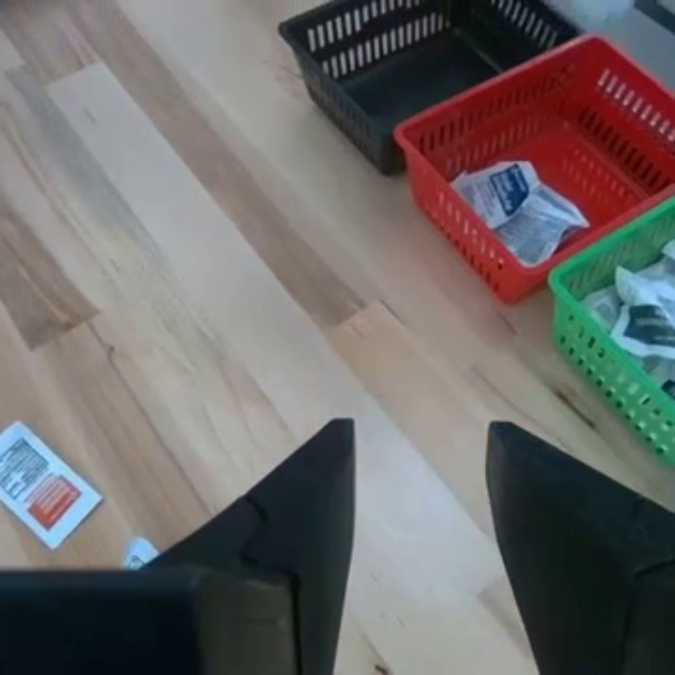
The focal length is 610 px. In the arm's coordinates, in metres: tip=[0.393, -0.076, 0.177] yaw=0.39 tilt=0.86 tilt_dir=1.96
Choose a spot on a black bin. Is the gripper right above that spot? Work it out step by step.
Black bin: at (390, 53)
Going straight down, the gripper lands at: (385, 579)
Offset right in the image ≈ 0.007 m
Offset up in the image ≈ 0.342 m
Image right, in the arm's axes = (cos(yaw), sin(yaw)) = (cos(0.39), sin(0.39)) = (0.925, 0.380)
Image up, in the arm's axes = (-sin(yaw), cos(yaw)) = (-0.380, 0.925)
Move = offset right · image right + offset up · image up = 0.007 · (0.925, 0.380) + 0.342 · (-0.380, 0.925) = (-0.123, 0.319) m
Goal = tip + move = (0.393, -0.076) + (-0.123, 0.319) = (0.270, 0.243) m
Distance to move = √((-0.123)² + 0.319²) = 0.342 m
Lined up (within 0.02 m)? 0.342 ≥ 0.02, so no
